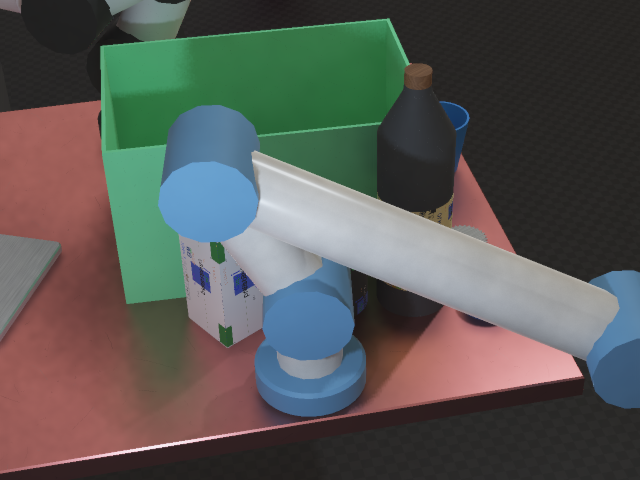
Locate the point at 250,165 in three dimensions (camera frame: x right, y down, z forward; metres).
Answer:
(-0.067, -0.071, 1.127)

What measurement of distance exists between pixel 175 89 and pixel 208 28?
77.61 inches

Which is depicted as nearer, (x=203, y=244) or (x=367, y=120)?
(x=203, y=244)

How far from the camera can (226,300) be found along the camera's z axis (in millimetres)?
1337

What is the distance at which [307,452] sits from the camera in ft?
7.003

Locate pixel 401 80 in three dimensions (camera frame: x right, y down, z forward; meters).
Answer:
(0.104, -0.203, 1.501)

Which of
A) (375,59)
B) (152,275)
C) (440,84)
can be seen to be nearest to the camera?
(152,275)

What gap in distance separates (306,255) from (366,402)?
20.0 cm

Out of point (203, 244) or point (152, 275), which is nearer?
point (203, 244)

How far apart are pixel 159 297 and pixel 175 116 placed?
27.9 centimetres

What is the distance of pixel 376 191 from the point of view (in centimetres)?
140.4

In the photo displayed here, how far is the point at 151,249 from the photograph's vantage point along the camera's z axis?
1.403m

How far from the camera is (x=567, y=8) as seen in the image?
11.587 feet

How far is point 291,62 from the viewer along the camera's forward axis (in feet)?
5.157

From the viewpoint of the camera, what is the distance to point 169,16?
1.602m

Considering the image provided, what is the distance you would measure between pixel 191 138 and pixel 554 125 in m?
2.021

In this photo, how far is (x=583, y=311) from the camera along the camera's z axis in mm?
1147

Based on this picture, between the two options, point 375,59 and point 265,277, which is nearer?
point 265,277

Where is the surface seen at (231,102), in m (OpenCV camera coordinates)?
(-0.120, -0.186, 1.594)

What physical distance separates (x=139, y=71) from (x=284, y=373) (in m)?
0.489

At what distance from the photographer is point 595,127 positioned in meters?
2.992

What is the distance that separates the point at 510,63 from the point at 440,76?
210 mm

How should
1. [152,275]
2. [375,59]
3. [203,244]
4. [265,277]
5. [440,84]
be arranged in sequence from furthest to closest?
[440,84], [375,59], [152,275], [203,244], [265,277]
